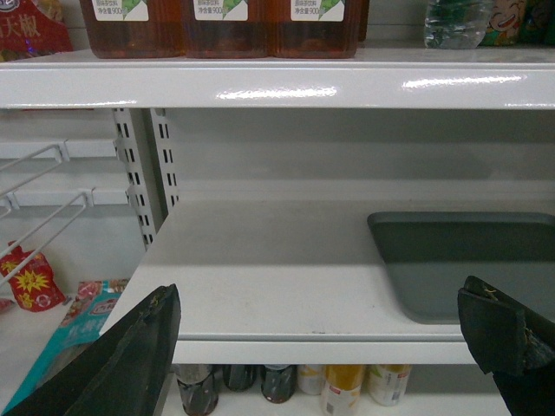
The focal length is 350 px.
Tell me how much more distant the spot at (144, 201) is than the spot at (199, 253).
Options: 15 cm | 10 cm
15 cm
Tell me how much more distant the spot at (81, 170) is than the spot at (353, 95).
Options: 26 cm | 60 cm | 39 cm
39 cm
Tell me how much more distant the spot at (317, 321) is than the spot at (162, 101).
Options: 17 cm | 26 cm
17 cm
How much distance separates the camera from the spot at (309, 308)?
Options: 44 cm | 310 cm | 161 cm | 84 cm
44 cm
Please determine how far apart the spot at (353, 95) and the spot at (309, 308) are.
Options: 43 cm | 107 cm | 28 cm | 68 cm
28 cm
